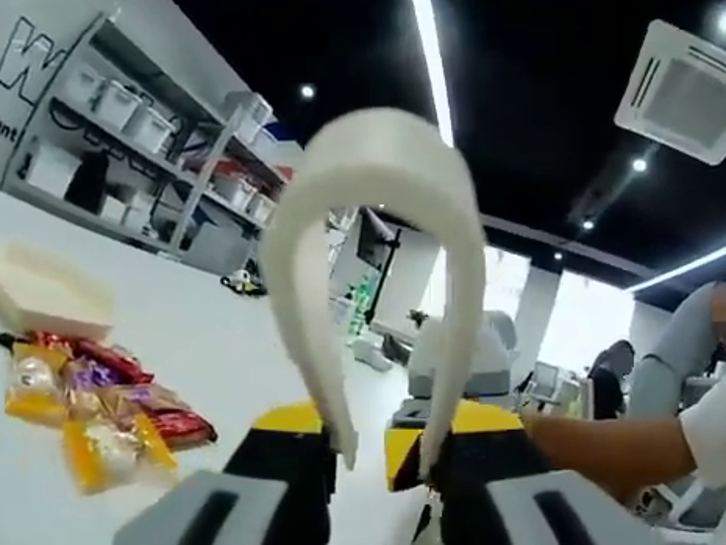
The 3D distance between pixel x=128, y=103 and pixel x=366, y=222 comes to 1.8 m.
The 3D distance between pixel x=654, y=131 and pixel x=280, y=177 comes to 3.3 m.
The 3D distance between pixel x=261, y=330 and pixel x=423, y=423 comes to 0.6 m.
